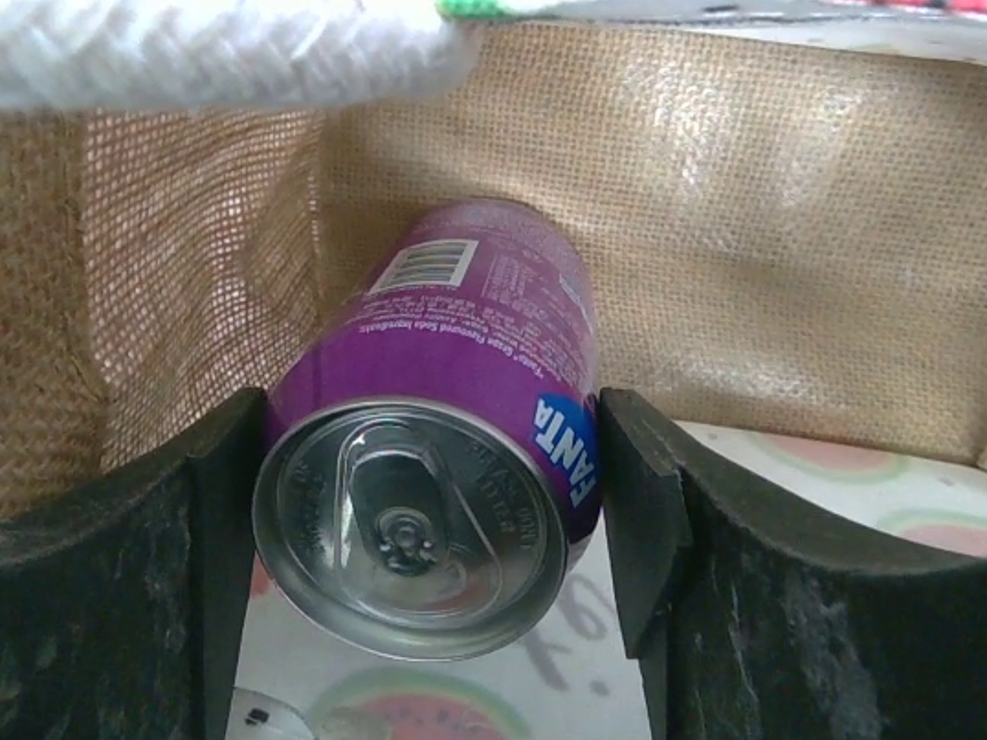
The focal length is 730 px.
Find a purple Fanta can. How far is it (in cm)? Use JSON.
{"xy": [426, 496], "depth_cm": 11.8}
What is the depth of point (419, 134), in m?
0.204
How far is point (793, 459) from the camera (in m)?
0.212
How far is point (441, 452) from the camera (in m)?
0.114
